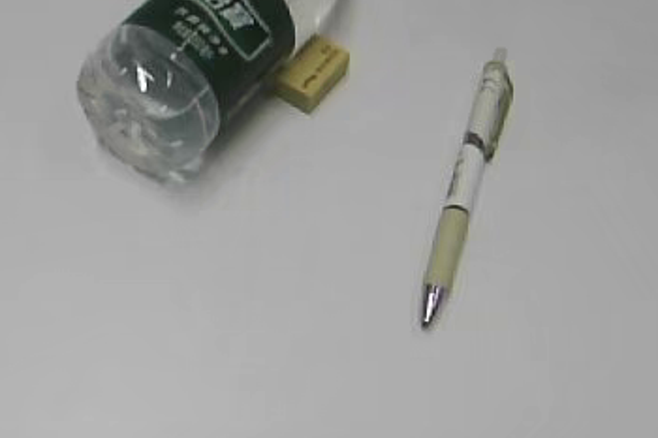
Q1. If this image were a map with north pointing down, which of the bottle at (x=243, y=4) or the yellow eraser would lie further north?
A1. the yellow eraser

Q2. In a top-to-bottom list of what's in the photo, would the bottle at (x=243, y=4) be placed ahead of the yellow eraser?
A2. yes

